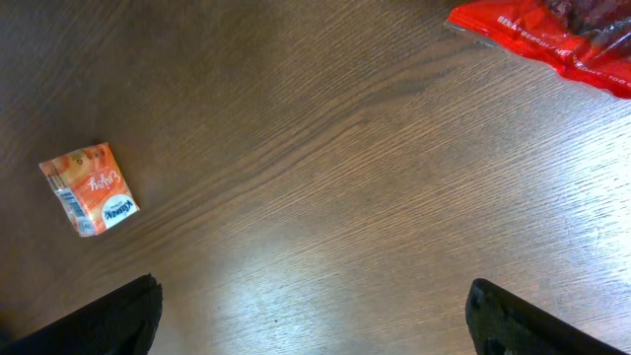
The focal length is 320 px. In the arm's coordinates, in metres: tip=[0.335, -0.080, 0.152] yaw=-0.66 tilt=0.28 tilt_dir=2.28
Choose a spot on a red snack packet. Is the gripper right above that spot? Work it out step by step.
Red snack packet: pixel (570, 34)
Going straight down, the gripper lands at: (373, 148)
Gap right in the image ≈ 0.084 m
Gap up in the image ≈ 0.075 m
Image right, in the arm's axes = (cos(yaw), sin(yaw)) = (cos(-0.66), sin(-0.66)) = (0.790, -0.613)
Image up, in the arm's axes = (-sin(yaw), cos(yaw)) = (0.613, 0.790)
Move = gap right · image right + gap up · image up = 0.084 · (0.790, -0.613) + 0.075 · (0.613, 0.790) = (0.112, 0.008) m
Goal = tip + move = (0.335, -0.080) + (0.112, 0.008) = (0.447, -0.072) m
Distance to move = √(0.112² + 0.008²) = 0.112 m
Lined up (within 0.02 m)? 0.112 ≥ 0.02, so no
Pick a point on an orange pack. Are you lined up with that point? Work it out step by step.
Orange pack: pixel (86, 180)
Going straight down, the gripper lands at: (373, 148)
Gap right in the image ≈ -0.246 m
Gap up in the image ≈ -0.040 m
Image right, in the arm's axes = (cos(yaw), sin(yaw)) = (cos(-0.66), sin(-0.66)) = (0.790, -0.613)
Image up, in the arm's axes = (-sin(yaw), cos(yaw)) = (0.613, 0.790)
Move = gap right · image right + gap up · image up = -0.246 · (0.790, -0.613) + (-0.040) · (0.613, 0.790) = (-0.219, 0.119) m
Goal = tip + move = (0.335, -0.080) + (-0.219, 0.119) = (0.116, 0.039) m
Distance to move = √((-0.219)² + 0.119²) = 0.249 m
Lined up (within 0.02 m)? 0.249 ≥ 0.02, so no
